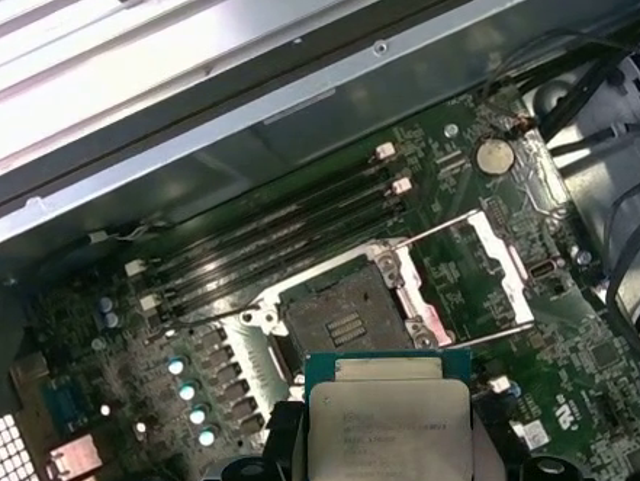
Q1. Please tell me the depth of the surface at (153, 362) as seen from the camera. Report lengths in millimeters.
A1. Approx. 327 mm.

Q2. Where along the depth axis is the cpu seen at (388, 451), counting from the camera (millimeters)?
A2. Approx. 154 mm.

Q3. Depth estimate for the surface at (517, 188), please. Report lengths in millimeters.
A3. Approx. 312 mm.

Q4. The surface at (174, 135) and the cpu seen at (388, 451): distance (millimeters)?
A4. Approx. 109 mm.

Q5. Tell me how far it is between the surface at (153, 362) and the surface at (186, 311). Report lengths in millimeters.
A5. Approx. 34 mm.

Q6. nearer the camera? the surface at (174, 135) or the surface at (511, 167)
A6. The surface at (174, 135).

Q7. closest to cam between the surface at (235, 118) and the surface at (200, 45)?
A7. The surface at (235, 118).

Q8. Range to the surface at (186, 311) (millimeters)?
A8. Approx. 324 mm.

